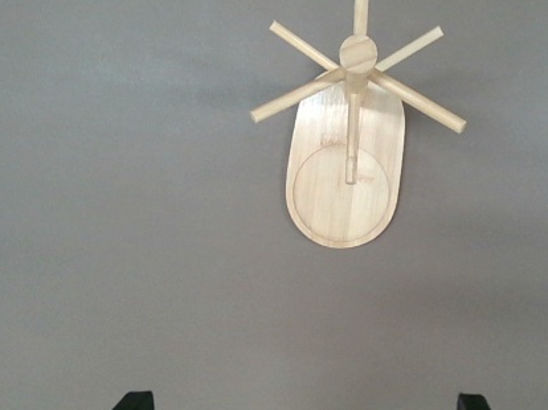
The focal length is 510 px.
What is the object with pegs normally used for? Hanging mugs or cups
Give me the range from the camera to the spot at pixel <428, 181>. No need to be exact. I'd say 62 cm.
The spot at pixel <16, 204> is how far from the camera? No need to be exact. Estimated at 70 cm.
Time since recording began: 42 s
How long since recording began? 42 seconds
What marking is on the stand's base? There is a circular outline on the base.
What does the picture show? A pale wooden stand with several pegs and a rounded base sits on a plain grey surface, with two dark gripper tips at the bottom edge.
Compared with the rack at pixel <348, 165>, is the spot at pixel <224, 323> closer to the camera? No.
